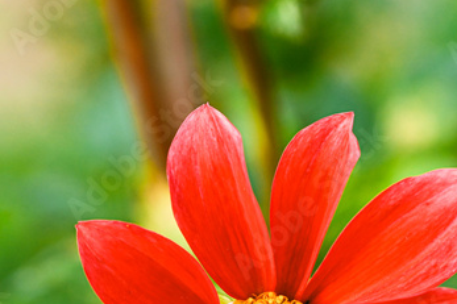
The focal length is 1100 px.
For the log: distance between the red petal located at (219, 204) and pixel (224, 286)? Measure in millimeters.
~16 mm
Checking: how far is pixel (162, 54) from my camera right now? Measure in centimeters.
~25 cm
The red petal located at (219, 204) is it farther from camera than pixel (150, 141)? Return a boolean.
False
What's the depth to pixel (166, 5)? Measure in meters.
~0.26 m
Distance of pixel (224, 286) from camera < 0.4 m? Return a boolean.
True
